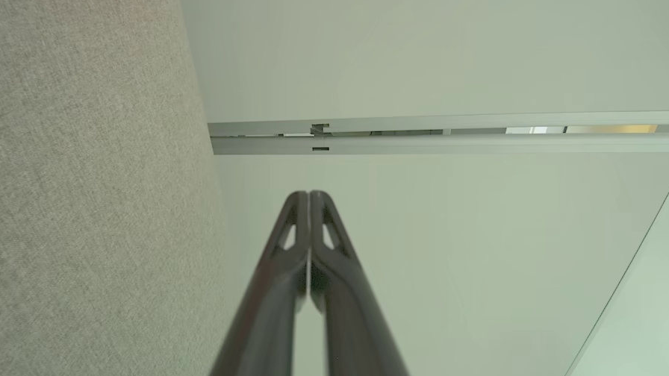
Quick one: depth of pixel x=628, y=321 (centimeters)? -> about 102.7 cm
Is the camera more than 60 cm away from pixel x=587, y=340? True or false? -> true
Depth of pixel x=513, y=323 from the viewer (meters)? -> about 1.019 m
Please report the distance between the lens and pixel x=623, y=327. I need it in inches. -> about 40.9 in
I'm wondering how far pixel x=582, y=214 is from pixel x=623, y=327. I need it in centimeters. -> about 44.1 cm
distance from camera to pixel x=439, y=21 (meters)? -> about 0.629 m
